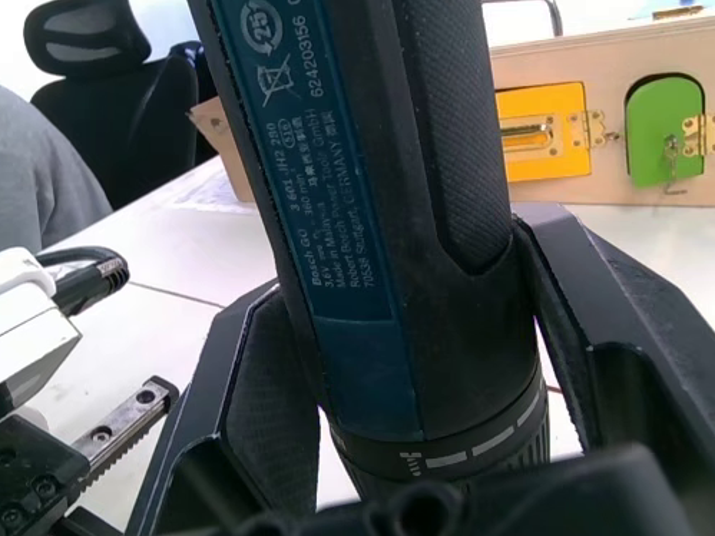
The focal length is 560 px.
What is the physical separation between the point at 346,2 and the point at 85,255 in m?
0.138

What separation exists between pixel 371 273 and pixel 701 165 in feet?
1.204

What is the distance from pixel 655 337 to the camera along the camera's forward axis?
0.058 metres

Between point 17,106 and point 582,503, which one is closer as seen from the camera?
point 582,503

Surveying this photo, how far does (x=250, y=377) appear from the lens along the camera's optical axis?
0.233 feet

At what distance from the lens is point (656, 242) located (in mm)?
373

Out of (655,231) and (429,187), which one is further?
(655,231)

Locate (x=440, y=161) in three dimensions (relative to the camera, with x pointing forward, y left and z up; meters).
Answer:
(0.064, -0.010, 0.012)

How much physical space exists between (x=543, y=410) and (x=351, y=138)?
2.17 inches

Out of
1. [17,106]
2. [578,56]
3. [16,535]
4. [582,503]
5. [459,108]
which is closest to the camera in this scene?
[582,503]

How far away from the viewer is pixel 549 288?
0.065 m

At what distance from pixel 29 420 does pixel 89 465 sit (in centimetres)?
2.4

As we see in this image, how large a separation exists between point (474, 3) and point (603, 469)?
51 millimetres

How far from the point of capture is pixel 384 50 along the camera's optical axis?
5.8 cm

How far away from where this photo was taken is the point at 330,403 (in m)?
0.082

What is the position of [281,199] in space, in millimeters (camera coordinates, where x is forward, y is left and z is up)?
(68, 9, 8)

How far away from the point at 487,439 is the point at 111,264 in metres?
0.128

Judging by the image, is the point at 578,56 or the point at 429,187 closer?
the point at 429,187

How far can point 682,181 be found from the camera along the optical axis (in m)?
0.368

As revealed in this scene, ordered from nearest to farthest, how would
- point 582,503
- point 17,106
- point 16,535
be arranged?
point 582,503
point 16,535
point 17,106

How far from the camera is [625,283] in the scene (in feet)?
0.210

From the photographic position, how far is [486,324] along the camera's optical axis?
0.074m

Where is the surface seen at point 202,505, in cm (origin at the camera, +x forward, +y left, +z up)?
(6.2, 1.7, -2.6)
